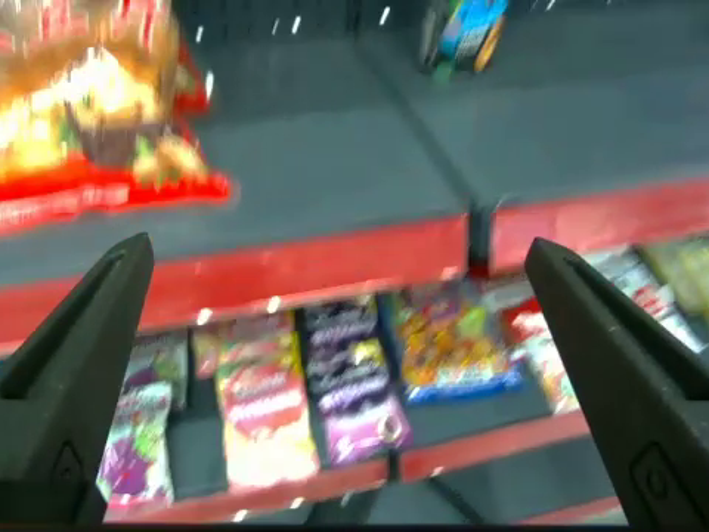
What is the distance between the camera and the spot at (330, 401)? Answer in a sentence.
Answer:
The spot at (330, 401) sits about 25.6 inches away.
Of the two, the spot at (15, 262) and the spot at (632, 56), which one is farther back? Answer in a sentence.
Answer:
The spot at (632, 56) is further away.
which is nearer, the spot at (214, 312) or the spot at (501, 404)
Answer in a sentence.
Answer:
The spot at (214, 312) is closer.
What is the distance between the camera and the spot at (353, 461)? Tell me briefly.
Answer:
24.0 inches from the camera.
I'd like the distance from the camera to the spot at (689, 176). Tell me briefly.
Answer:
Looks like 14.3 inches.
